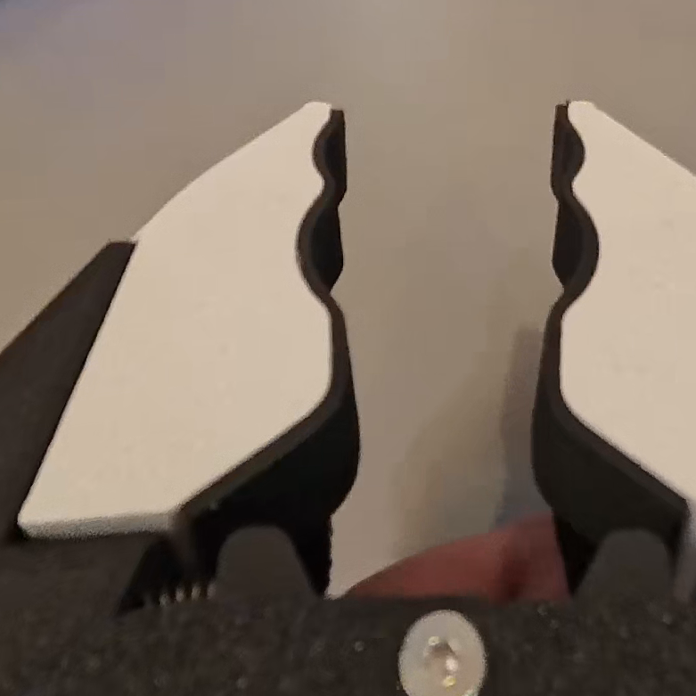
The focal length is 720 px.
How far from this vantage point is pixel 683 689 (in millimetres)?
53

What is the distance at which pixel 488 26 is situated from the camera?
0.241m

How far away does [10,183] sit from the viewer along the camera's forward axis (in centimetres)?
28.8

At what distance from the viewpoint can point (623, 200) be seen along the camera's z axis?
94mm

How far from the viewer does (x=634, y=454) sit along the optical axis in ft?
0.224
